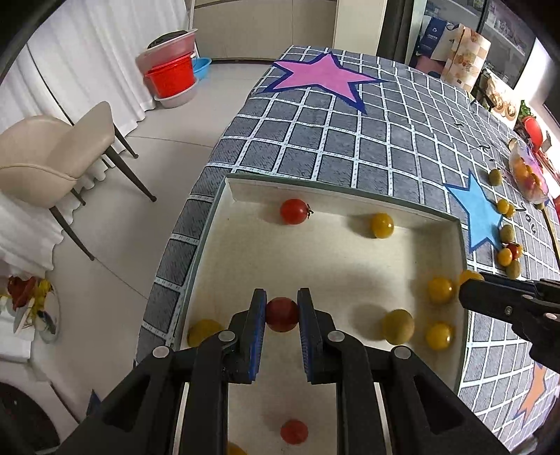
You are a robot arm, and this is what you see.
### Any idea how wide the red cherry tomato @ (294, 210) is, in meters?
Best guess: 0.023 m.

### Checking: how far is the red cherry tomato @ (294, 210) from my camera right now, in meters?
Its depth is about 0.170 m.

